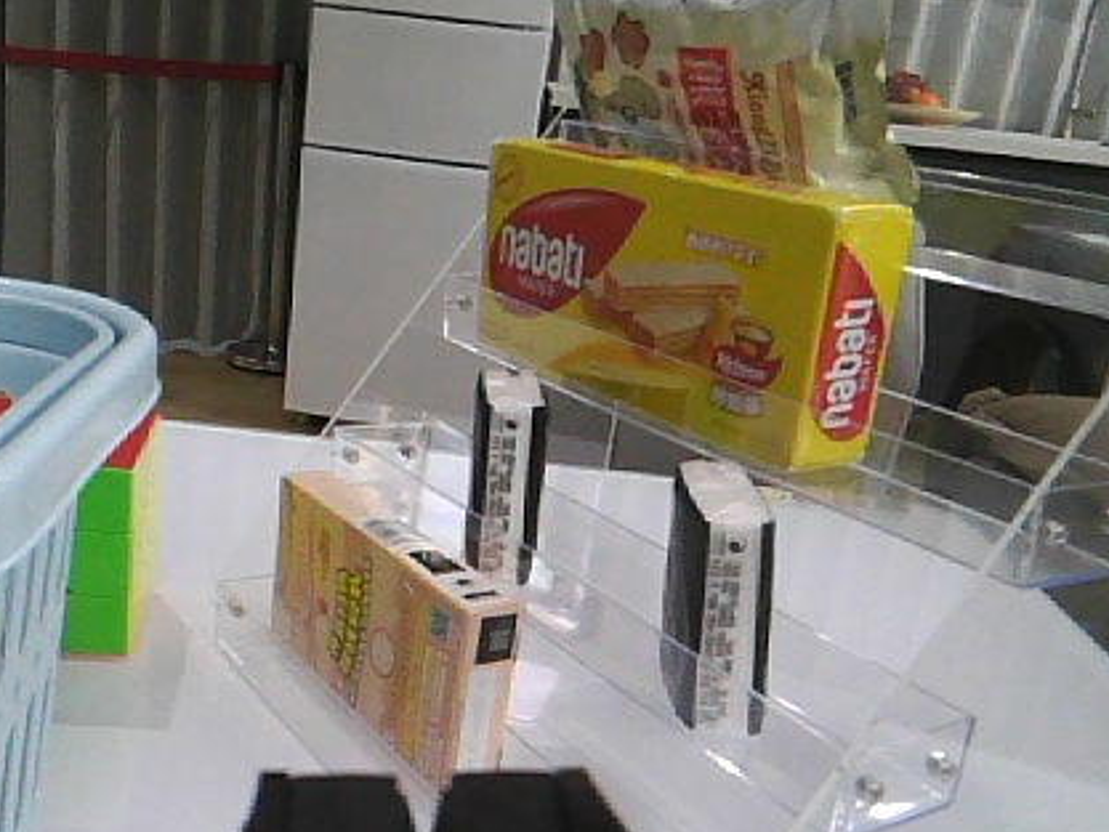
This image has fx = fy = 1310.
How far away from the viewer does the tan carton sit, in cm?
50.1 cm

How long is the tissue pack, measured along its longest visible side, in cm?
8.4 cm

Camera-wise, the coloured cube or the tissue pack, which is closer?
the tissue pack

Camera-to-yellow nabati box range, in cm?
46.8 cm

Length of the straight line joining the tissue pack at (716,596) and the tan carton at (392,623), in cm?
14.3 cm

